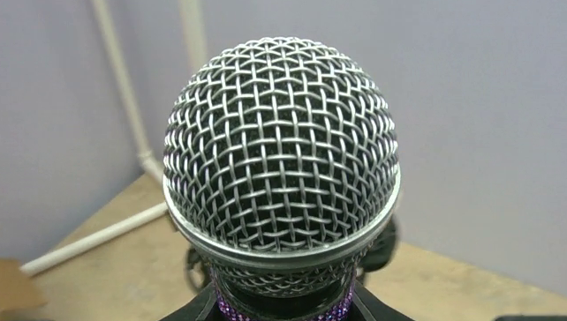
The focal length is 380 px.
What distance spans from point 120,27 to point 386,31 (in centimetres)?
54.8

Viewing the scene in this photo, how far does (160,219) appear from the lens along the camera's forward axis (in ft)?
2.768

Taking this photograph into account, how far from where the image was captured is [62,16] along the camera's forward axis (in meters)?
0.722

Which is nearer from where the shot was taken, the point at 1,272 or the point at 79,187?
the point at 1,272

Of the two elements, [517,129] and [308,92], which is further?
[517,129]

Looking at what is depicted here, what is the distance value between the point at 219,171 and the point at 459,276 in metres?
0.774

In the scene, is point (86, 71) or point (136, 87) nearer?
point (86, 71)

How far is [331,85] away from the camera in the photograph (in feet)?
0.239

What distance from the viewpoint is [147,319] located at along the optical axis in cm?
64.9

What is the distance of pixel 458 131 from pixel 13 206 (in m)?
0.810

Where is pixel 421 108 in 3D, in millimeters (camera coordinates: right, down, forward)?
(228, -86, 633)

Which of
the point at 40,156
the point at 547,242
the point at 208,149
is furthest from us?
the point at 40,156

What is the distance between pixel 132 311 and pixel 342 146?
707 mm

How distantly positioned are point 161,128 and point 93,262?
357mm

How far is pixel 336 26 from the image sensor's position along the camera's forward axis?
631 millimetres

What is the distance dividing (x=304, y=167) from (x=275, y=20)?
0.654 m

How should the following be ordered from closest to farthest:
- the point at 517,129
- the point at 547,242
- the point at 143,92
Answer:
1. the point at 517,129
2. the point at 547,242
3. the point at 143,92

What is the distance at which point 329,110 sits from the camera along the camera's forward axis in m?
0.070

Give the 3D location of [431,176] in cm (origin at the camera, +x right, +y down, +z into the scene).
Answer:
(26.9, 3.0, 69.0)

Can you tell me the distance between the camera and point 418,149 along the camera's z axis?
0.674 meters

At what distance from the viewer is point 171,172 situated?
0.075m

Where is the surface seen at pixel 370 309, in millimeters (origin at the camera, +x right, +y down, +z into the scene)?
(22, 38, 95)

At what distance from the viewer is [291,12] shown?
0.653 m
